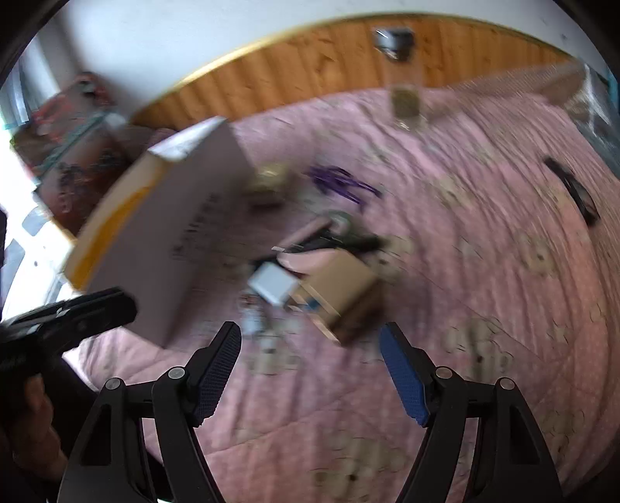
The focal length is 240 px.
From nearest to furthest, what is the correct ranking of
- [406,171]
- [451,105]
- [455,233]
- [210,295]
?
[455,233], [210,295], [406,171], [451,105]

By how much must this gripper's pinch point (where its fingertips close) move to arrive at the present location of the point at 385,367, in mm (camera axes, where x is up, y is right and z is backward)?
(-42, 55, -30)

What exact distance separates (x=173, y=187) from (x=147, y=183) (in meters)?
0.241

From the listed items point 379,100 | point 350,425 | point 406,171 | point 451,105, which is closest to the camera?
point 350,425

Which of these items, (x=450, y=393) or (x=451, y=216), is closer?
(x=450, y=393)

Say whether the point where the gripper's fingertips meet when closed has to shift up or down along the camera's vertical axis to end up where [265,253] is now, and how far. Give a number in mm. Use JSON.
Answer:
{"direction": "up", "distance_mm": 46}

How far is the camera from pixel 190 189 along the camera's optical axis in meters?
0.248

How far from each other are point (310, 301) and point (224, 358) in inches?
3.13

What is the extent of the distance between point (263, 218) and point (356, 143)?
195mm

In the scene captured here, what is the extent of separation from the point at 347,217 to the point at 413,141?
195 millimetres

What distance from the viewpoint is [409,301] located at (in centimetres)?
18.2

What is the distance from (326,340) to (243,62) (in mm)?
715

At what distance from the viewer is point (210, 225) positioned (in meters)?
0.289

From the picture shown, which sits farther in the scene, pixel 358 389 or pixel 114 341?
pixel 114 341

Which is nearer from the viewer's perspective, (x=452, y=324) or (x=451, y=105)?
(x=452, y=324)

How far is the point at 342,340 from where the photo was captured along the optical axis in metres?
0.167

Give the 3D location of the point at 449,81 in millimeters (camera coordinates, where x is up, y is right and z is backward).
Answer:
(468, 360, -400)

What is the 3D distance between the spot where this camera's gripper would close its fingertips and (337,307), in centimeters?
2.9

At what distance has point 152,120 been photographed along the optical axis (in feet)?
2.152

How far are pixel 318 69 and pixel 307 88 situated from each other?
6.6cm

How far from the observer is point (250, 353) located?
0.198 m

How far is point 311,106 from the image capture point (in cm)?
51.3

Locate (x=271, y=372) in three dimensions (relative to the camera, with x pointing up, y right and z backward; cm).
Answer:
(-9.2, -3.2, -18.1)

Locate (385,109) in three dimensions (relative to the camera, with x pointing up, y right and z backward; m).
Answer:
(0.317, 0.158, -0.404)

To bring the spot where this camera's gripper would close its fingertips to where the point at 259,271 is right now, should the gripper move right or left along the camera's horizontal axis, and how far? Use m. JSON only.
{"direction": "left", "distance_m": 0.050}

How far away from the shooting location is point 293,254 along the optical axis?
212 millimetres

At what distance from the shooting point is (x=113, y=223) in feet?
1.043
